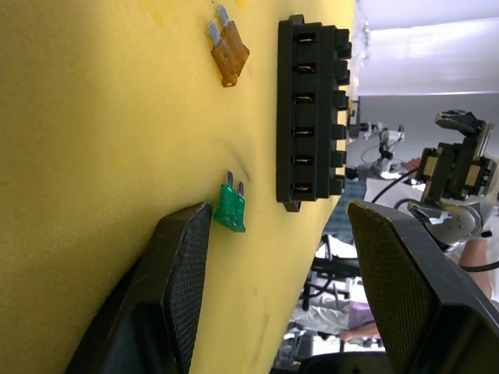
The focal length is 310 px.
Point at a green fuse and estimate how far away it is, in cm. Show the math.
Location: (231, 209)
Edge pixels: (227, 171), (229, 229)
Span in the image = √((229 − 227)² + (229 − 171)²) = 58 px
True span ≈ 2.1 cm
Depth = focal length × true span / span in the image = 310 × 2.1 / 58 = 11.2 cm
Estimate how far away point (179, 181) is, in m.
0.088
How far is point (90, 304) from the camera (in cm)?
6.2
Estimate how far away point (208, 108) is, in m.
0.100
